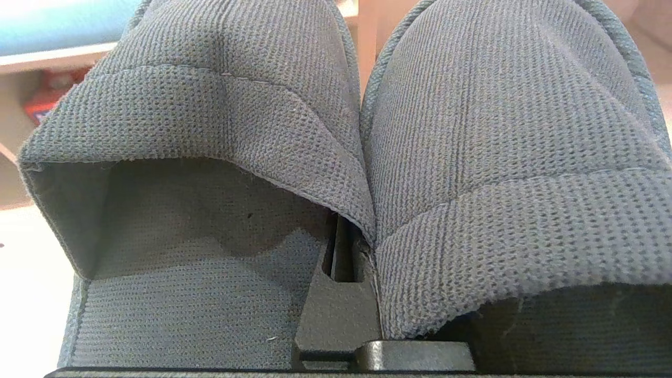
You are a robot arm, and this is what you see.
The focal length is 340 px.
Q1. Could you tell me how far apart the spot at (3, 260) and the spot at (31, 258) really are?
A1. 7.1 cm

Q2. depth of the spot at (3, 260)
A2. 83.5 cm

Q3. how much further is the spot at (656, 50) than the spot at (75, 43) from the cam
A3. 58.1 cm

Q4. Length of the straight line joining the spot at (35, 316) and the spot at (62, 285)?
A4. 7.6 cm

